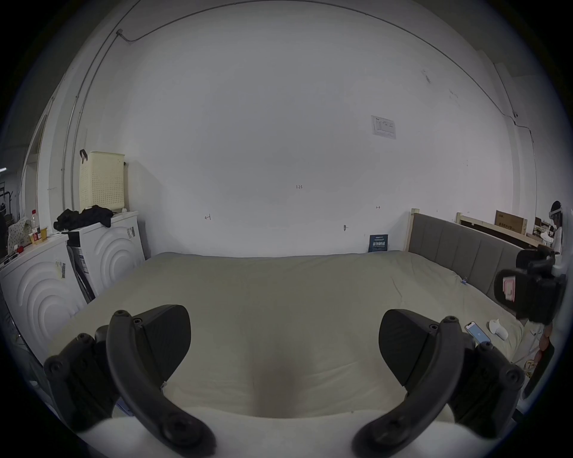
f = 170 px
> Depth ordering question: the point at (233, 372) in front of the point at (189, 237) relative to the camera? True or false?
true
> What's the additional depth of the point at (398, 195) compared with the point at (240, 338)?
0.679 m.
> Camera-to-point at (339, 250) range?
1.201 m, roughly.
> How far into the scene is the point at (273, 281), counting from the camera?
The depth is 0.791 m.
